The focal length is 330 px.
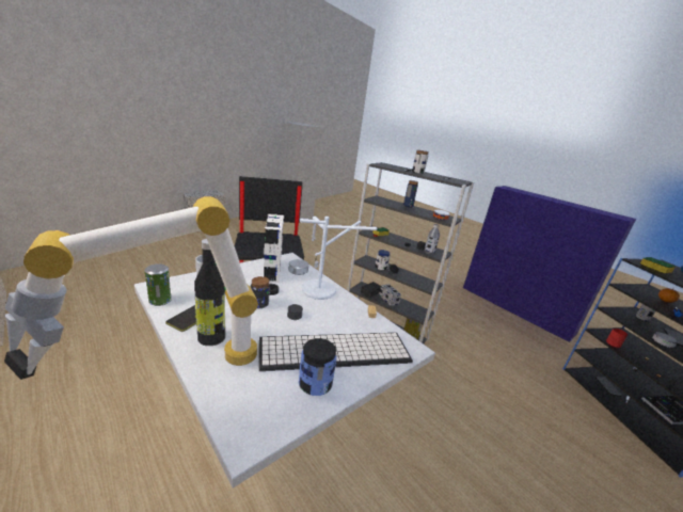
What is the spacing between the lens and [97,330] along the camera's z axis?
75.09 inches

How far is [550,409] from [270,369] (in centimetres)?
171.3

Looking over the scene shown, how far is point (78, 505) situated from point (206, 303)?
37.30 inches

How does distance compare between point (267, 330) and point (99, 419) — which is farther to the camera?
point (99, 419)

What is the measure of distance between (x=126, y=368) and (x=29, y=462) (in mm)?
499

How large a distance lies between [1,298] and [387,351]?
7.621ft

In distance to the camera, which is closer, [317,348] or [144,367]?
[317,348]

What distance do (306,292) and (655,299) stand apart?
187.2cm

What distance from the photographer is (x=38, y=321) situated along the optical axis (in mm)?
600

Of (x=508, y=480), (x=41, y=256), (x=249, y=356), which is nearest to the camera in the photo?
(x=41, y=256)

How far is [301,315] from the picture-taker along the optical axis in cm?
108.6

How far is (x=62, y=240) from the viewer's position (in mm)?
588

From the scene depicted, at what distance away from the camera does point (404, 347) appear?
1.00 m

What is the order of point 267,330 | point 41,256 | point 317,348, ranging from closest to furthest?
point 41,256
point 317,348
point 267,330

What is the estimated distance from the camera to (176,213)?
2.177ft

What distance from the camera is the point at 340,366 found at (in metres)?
0.91

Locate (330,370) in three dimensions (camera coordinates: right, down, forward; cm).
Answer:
(-2.7, 27.3, 78.4)

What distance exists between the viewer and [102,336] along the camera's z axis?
1866 mm

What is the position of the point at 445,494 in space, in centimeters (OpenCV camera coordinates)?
(41.5, 95.1, 131.5)

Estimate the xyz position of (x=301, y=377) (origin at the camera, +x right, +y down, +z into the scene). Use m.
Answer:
(-0.097, 0.294, 0.802)

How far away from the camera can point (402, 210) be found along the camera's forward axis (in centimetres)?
187.2

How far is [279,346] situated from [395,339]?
356mm
